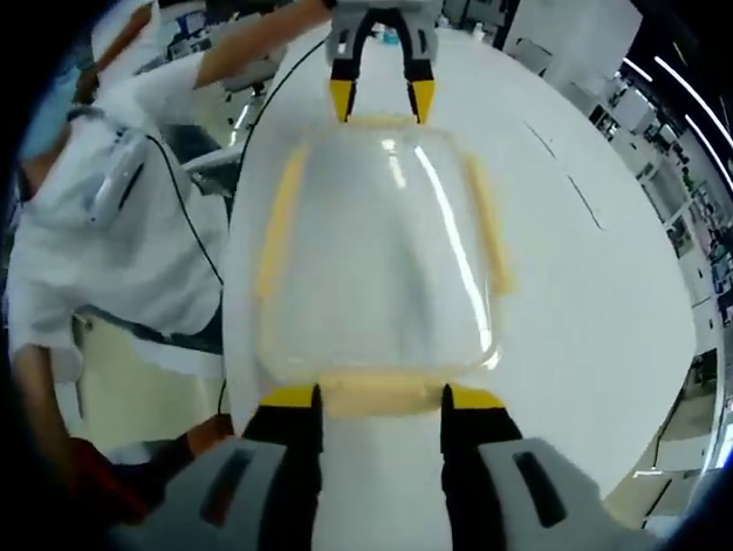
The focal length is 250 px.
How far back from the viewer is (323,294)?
0.708 ft

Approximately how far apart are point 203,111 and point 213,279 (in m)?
2.29

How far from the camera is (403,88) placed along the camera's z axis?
1.331 ft

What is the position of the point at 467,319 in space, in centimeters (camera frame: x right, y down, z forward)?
(9.4, 4.1, 21.3)

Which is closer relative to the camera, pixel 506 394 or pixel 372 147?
pixel 506 394

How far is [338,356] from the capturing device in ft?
0.64

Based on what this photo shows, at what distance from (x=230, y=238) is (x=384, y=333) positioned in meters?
0.20

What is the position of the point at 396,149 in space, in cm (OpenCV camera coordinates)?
(3.8, -16.8, 29.7)

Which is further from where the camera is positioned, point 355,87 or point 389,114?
point 389,114

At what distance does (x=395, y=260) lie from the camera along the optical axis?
0.747 feet

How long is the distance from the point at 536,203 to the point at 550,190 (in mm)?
65

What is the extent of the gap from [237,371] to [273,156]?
0.28 meters

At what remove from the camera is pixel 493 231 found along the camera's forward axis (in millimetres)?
260

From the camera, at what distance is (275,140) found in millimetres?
316

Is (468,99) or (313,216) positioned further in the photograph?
(468,99)

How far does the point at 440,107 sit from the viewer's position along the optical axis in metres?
0.38

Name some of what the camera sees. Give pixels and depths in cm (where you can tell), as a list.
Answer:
- translucent storage box (381, 252): 23.0 cm
- white coat (87, 233)
- white table (590, 299): 23.0 cm

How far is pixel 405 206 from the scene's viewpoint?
10.02 inches
